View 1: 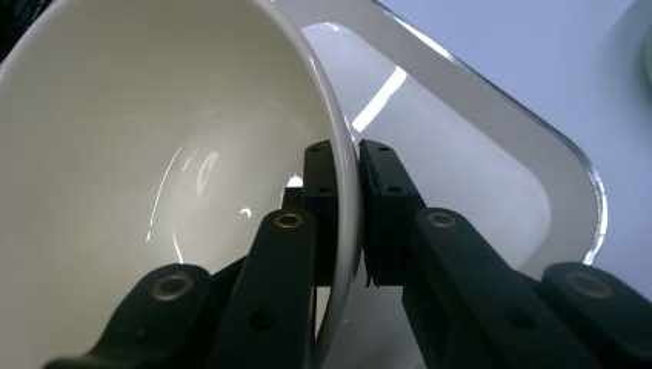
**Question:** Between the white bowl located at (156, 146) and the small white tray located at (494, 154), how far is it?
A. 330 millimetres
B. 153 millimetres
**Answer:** B. 153 millimetres

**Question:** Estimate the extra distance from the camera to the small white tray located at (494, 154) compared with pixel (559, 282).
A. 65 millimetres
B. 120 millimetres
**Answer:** A. 65 millimetres

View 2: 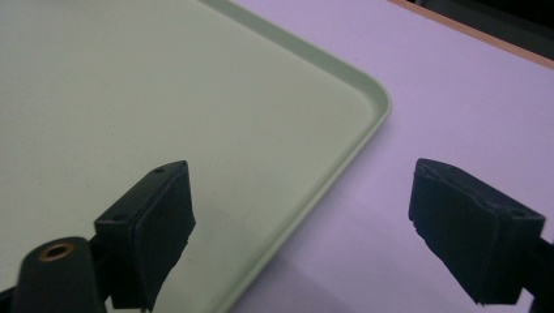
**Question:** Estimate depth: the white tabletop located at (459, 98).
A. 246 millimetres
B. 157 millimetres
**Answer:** A. 246 millimetres

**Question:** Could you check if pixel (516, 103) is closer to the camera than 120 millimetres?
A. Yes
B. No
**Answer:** B. No

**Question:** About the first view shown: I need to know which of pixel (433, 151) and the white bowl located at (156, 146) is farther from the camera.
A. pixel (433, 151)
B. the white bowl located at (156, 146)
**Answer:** B. the white bowl located at (156, 146)

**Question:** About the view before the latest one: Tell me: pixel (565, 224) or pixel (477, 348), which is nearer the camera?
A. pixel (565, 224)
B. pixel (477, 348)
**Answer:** B. pixel (477, 348)

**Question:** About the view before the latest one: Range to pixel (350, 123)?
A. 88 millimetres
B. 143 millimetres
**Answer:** B. 143 millimetres

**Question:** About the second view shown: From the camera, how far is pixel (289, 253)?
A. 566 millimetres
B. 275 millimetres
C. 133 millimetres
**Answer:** C. 133 millimetres

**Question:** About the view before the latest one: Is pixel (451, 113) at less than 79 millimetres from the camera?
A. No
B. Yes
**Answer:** A. No

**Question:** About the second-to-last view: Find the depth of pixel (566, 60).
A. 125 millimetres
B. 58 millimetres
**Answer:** A. 125 millimetres

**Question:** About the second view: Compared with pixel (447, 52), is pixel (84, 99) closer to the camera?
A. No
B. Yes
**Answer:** B. Yes

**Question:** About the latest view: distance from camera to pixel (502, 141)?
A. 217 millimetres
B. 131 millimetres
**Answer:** A. 217 millimetres

